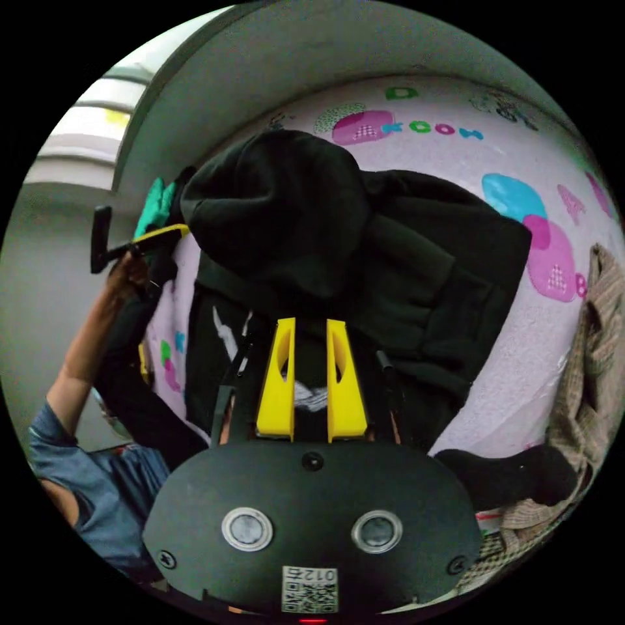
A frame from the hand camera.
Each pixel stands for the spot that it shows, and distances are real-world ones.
What's the distance between the spot at pixel (219, 330) and the spot at pixel (172, 336)?
=> 34.1 cm.
As seen in the photo, which lies farther from the camera: the spot at pixel (446, 260) or the spot at pixel (172, 336)?
=> The spot at pixel (172, 336).
In this image, which is closer: the spot at pixel (193, 400) or the spot at pixel (433, 320)?
=> The spot at pixel (433, 320).
Work out whether the spot at pixel (439, 345) or the spot at pixel (219, 330) is the more distant one.
=> The spot at pixel (219, 330).
Please tell me the depth of the spot at pixel (227, 333) as seen from the camera.
=> 36.6 cm.
Straight-line distance, the spot at pixel (433, 320) to the spot at pixel (193, 400)?
=> 59.2 cm.
